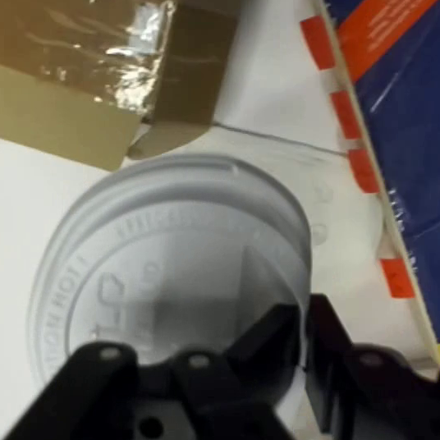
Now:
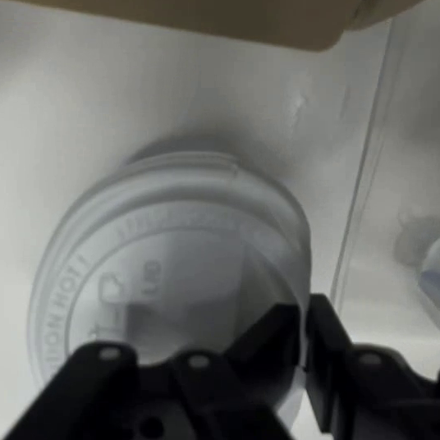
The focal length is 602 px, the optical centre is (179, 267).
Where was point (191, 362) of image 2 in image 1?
on the gripper
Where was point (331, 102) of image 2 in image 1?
hidden
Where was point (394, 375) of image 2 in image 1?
on the gripper
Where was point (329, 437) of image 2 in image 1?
on the gripper
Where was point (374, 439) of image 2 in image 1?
on the gripper
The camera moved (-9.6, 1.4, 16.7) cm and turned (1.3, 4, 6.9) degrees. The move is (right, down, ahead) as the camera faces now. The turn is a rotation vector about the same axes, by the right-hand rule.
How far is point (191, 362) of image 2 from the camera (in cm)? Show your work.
In image 1: it moves with the camera, so can't triangulate
Depth ≈ 12.4 cm
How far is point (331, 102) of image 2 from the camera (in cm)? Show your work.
In image 1: hidden, so can't triangulate
Depth ≈ 19.7 cm
